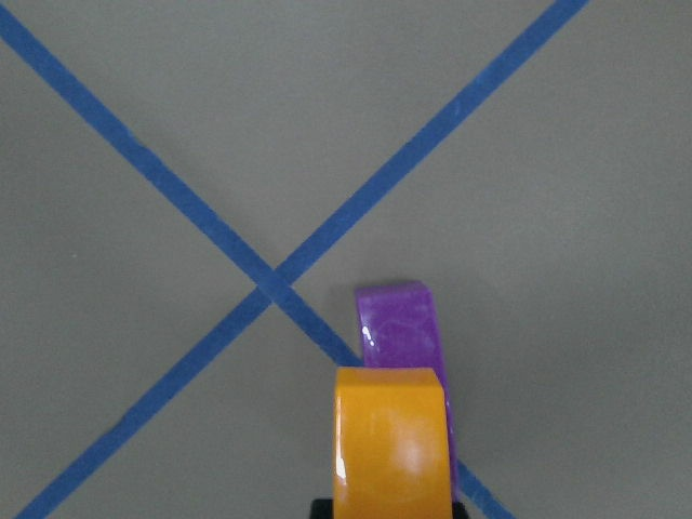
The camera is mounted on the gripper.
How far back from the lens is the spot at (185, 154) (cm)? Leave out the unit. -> 21.1
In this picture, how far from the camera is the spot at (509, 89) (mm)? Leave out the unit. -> 212
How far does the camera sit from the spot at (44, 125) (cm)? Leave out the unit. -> 20.7
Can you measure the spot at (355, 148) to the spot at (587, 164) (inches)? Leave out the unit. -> 4.0
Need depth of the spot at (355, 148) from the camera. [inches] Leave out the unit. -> 8.4
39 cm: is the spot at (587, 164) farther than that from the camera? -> No.
